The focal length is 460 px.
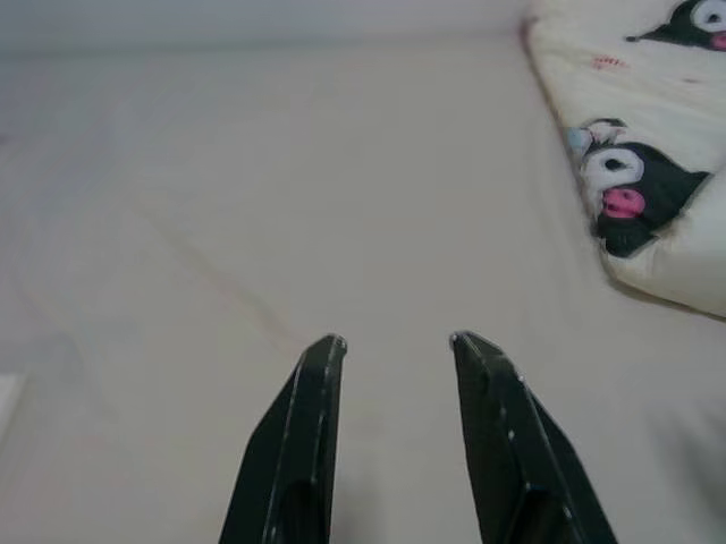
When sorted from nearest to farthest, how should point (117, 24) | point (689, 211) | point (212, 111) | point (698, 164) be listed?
1. point (689, 211)
2. point (698, 164)
3. point (212, 111)
4. point (117, 24)

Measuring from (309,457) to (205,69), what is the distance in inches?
36.76

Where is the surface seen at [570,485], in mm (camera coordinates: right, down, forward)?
(29, 31, 66)

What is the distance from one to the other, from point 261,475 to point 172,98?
2.892 ft

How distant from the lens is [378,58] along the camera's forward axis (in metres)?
0.854

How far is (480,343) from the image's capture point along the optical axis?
101 millimetres

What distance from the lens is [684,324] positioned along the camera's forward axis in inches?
18.27

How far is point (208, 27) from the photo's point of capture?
35.90 inches

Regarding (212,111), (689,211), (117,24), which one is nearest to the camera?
(689,211)

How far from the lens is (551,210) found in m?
0.576

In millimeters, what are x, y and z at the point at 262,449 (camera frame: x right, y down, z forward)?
(-16, 28, 72)

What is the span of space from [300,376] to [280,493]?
0.025 m

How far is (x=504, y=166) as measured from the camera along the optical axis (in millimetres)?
636

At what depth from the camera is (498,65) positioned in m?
0.818

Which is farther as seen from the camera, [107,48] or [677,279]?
[107,48]

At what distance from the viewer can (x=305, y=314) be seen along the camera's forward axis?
50.2 centimetres

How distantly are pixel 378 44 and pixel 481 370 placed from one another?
913 millimetres

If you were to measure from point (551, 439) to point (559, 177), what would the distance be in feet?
1.989

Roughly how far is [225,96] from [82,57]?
35.3 centimetres

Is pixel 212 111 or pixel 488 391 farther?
pixel 212 111

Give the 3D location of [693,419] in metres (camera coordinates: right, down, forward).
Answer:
(0.288, 0.130, 0.404)

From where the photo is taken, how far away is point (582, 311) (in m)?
0.482

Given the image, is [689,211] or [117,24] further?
[117,24]
